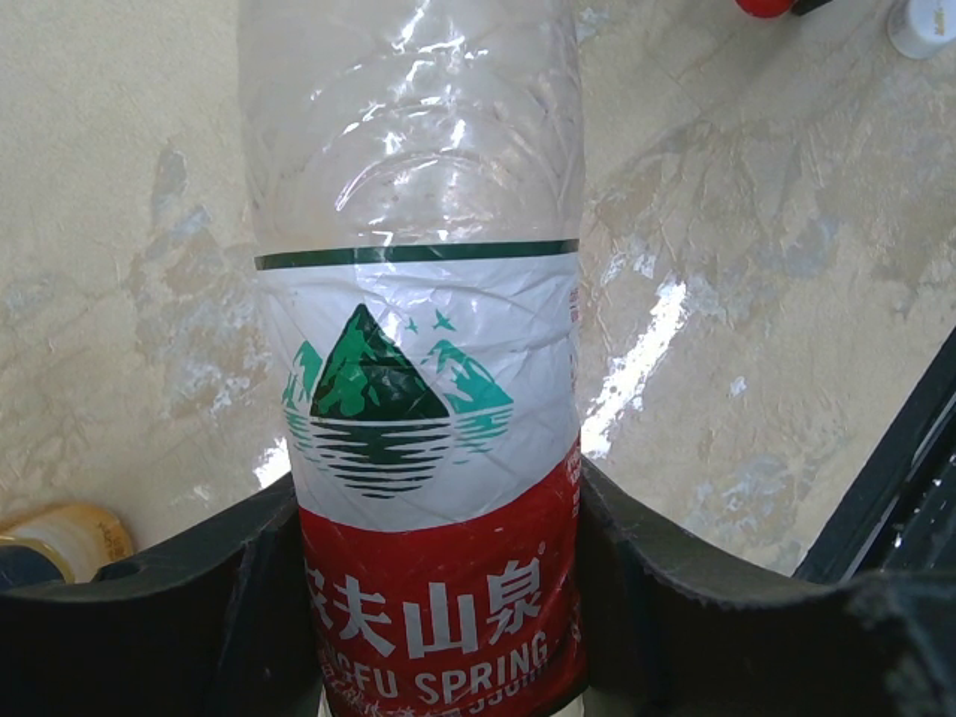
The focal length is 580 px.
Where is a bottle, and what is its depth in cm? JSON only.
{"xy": [413, 126], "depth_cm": 7.9}
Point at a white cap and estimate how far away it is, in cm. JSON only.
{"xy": [920, 26], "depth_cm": 26.8}
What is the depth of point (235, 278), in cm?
25.0
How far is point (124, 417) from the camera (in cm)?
24.4
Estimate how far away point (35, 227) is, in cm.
24.5
